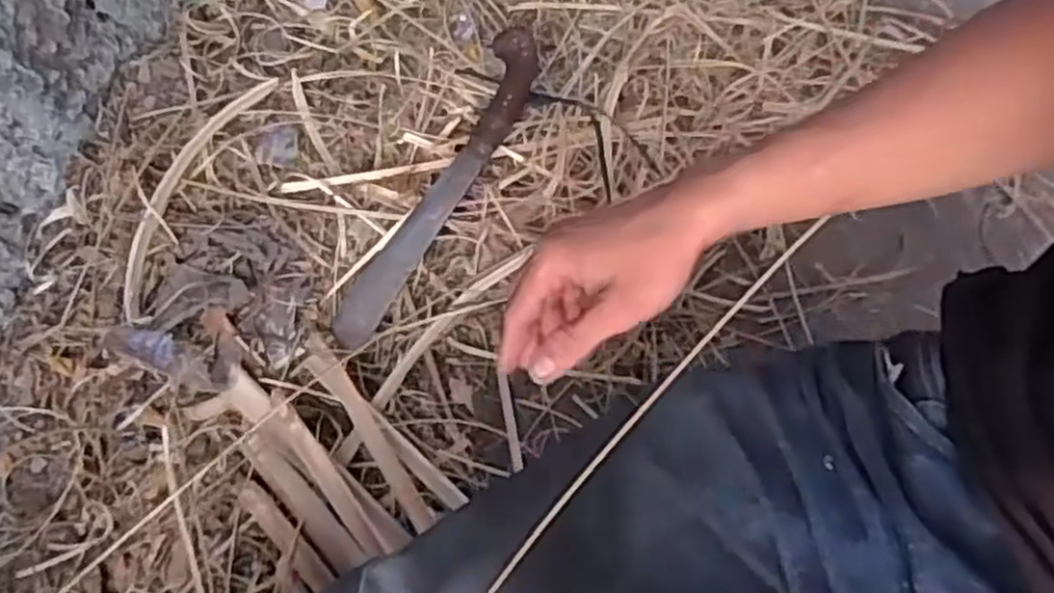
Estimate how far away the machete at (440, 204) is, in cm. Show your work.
Edge pixels: (533, 36), (345, 349)
True size ≈ 40.7 cm
Apparent size = √((533 - 345)² + (349 - 36)²) = 365 px
Focal length ≈ 750 px
Depth = focal length × true size / apparent size = 750 × 40.7 / 365 = 83.6 cm
